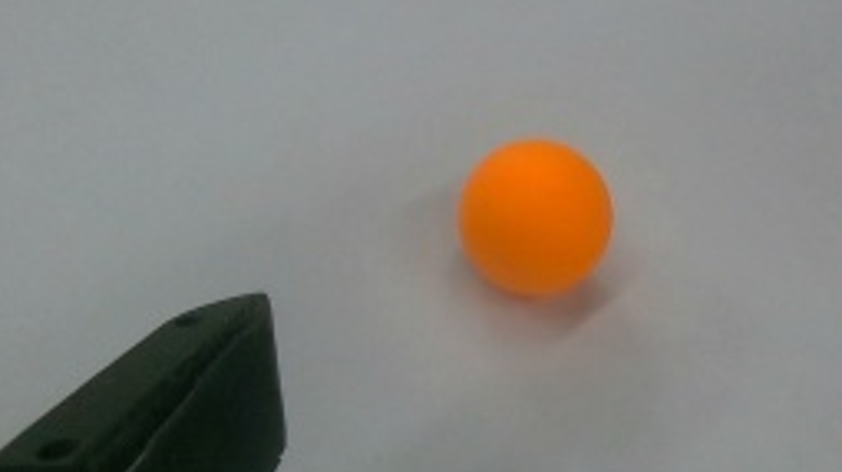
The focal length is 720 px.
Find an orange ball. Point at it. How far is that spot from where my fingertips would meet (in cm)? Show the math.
Where the fingertips would meet: pixel (590, 328), depth ~ 11.4 cm
Orange ball: pixel (536, 199), depth ~ 17.1 cm
Ahead = object depth - fingertip depth = 17.1 - 11.4 = 5.7 cm
Right of the fingertips ~ -0.8 cm
Down from the fingertips ~ -2.7 cm
Total distance = sqrt(ahead**2 + right**2 + down**2) = sqrt(5.7**2 + (-0.8)**2 + (-2.7)**2) = 6.4 cm
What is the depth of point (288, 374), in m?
0.170
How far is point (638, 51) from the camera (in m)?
0.280
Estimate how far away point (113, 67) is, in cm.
22.5
